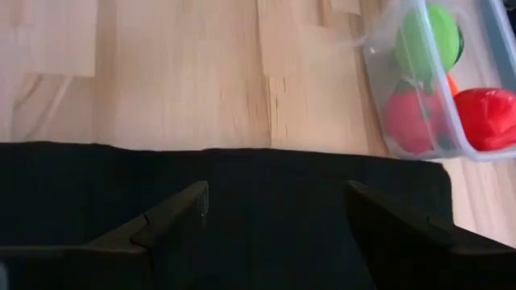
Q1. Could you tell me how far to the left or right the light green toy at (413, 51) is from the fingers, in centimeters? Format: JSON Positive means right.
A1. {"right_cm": 12.3}

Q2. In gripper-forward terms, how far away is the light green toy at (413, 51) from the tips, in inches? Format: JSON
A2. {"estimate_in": 5.6}

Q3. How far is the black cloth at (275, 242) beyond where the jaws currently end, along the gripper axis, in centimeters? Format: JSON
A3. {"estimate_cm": 7.1}

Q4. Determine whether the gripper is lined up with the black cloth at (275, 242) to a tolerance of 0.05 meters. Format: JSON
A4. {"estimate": false}

